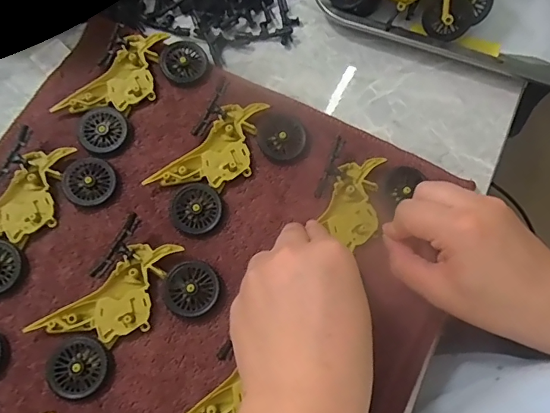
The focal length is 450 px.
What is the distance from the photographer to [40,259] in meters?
0.315

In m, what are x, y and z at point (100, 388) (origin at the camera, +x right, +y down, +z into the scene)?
(-0.111, 0.115, 0.288)

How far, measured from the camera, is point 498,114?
0.370 meters

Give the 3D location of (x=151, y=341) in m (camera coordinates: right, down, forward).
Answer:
(-0.082, 0.089, 0.299)

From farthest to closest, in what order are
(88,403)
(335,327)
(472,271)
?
(88,403) → (472,271) → (335,327)

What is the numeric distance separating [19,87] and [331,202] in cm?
27.3

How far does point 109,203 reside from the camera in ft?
1.082

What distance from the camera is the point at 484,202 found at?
0.265 m

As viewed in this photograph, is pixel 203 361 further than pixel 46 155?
No

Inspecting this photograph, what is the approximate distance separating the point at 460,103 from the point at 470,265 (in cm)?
17.8

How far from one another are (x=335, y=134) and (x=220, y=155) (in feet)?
0.299

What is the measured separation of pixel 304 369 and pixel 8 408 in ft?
0.669

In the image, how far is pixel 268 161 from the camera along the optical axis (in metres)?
0.344

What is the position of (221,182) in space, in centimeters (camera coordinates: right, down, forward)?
(-3.9, -1.7, 33.3)

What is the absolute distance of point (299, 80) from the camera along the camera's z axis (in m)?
0.377

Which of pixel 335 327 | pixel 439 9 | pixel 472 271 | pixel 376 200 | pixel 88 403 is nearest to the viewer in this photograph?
pixel 335 327

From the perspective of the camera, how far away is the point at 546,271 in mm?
252

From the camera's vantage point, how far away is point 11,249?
312mm

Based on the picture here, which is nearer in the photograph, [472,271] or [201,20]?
[472,271]

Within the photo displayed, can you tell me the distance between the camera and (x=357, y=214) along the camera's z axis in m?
0.326

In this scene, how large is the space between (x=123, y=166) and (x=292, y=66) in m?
0.161

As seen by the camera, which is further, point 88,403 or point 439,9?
point 439,9

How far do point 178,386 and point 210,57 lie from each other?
25.5cm
